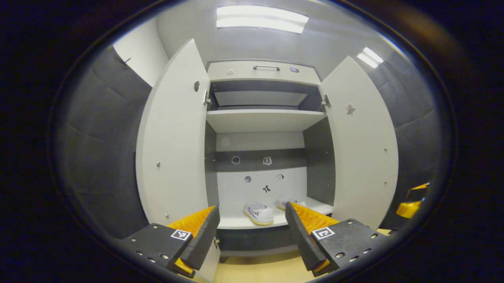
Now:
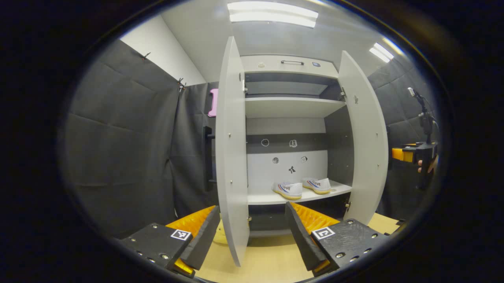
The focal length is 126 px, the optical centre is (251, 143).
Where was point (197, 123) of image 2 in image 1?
hidden
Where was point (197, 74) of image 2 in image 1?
hidden
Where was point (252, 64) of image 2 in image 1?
[220, 71]
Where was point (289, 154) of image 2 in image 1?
[264, 172]
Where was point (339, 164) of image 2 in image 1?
[319, 182]
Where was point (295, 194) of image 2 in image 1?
[264, 220]
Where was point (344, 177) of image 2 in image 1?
[325, 196]
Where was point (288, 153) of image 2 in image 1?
[262, 171]
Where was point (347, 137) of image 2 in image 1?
[329, 153]
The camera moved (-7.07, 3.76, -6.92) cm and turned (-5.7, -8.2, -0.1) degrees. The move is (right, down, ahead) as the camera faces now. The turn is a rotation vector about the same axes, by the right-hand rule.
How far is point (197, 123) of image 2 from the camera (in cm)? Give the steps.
Match in image 1: hidden, so can't triangulate
Depth ≈ 105.2 cm
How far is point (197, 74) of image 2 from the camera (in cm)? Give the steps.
Match in image 1: hidden, so can't triangulate
Depth ≈ 212.9 cm
